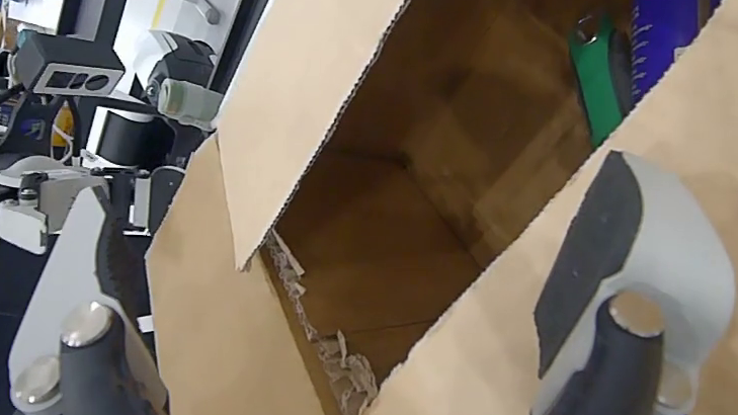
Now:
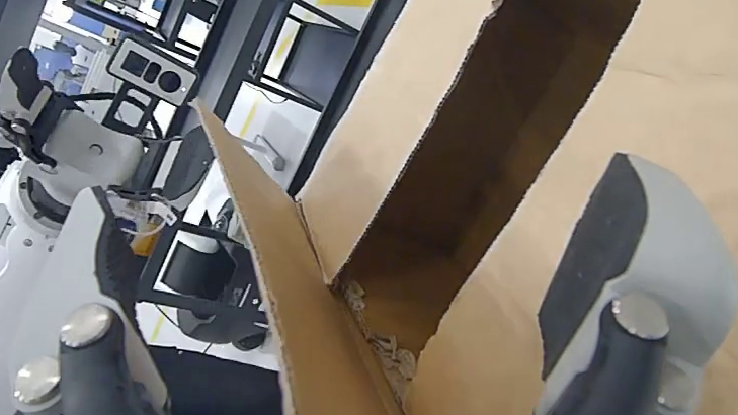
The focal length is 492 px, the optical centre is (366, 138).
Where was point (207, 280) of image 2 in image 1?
[147, 142]
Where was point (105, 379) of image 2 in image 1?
on the gripper
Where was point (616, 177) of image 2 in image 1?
on the gripper
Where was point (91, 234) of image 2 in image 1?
on the gripper
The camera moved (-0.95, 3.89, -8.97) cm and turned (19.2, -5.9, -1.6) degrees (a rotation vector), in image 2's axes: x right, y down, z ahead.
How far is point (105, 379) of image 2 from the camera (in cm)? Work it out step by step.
Same point in image 1: it moves with the camera, so can't triangulate
Depth: about 7.1 cm
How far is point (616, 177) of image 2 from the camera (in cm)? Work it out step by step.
Same point in image 1: it moves with the camera, so can't triangulate
Depth: about 9.2 cm
